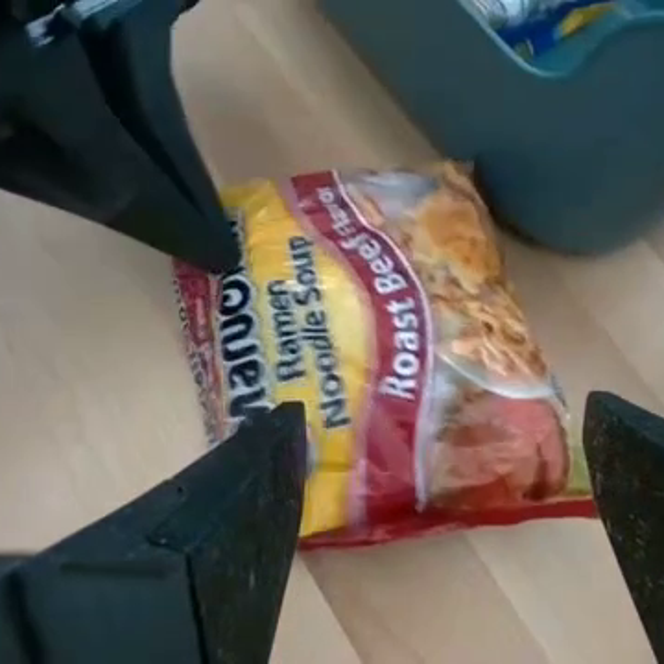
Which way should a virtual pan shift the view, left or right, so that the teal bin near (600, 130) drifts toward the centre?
Right
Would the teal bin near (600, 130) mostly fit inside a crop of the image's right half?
Yes
